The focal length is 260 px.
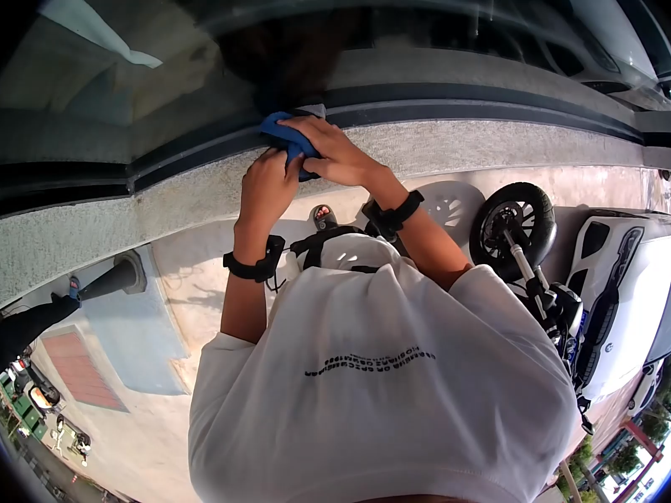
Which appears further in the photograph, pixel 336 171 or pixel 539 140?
pixel 539 140

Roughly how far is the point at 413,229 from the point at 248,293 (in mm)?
269

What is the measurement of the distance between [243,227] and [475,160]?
470mm

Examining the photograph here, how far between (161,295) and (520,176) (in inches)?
96.81

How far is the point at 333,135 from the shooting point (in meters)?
0.357

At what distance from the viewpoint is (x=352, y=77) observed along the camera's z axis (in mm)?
412

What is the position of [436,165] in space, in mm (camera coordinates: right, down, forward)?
(201, -173, 468)

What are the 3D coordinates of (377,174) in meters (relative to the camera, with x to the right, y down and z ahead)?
(0.061, -0.114, 0.366)

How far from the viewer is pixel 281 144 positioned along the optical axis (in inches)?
14.27

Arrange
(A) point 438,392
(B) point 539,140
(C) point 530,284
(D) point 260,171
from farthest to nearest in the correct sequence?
(C) point 530,284, (B) point 539,140, (D) point 260,171, (A) point 438,392

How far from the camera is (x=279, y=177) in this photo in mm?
341

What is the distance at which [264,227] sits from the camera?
0.350m

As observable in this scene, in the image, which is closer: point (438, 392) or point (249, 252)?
point (438, 392)

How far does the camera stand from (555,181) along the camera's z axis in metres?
1.319

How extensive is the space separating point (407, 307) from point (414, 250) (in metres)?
0.113

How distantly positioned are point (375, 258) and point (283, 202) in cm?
18.4

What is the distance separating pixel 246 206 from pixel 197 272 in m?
1.344

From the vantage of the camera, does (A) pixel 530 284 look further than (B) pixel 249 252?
Yes

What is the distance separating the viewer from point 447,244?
14.31 inches

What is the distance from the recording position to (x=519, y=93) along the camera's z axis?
390mm

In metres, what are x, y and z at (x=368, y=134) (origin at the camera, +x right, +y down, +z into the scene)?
(0.060, -0.222, 0.449)

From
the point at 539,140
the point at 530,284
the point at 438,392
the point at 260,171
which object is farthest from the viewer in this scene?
the point at 530,284

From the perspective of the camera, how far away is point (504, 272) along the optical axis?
1.009 m
